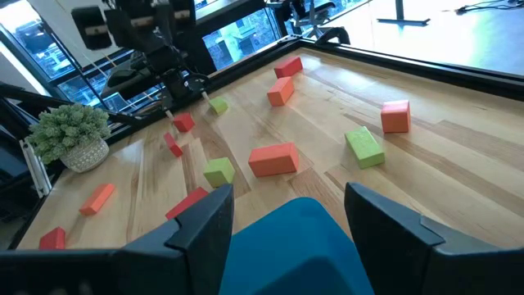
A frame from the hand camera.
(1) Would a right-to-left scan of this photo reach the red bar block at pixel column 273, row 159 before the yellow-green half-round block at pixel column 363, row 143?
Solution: no
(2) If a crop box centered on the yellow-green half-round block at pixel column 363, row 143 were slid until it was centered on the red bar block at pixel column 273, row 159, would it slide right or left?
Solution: left
